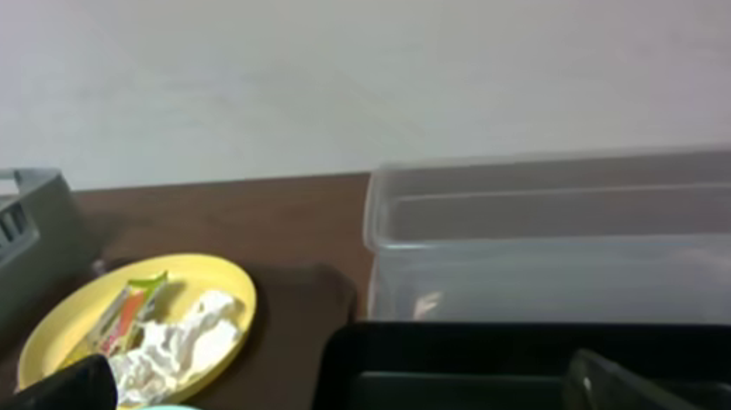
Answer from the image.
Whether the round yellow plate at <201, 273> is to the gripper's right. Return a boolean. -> false
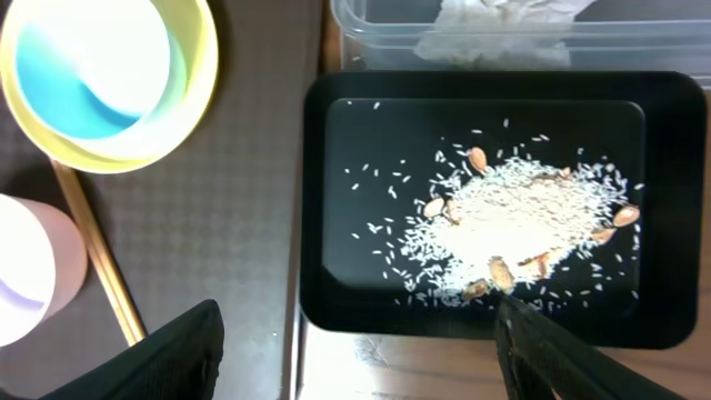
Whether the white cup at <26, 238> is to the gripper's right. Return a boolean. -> false
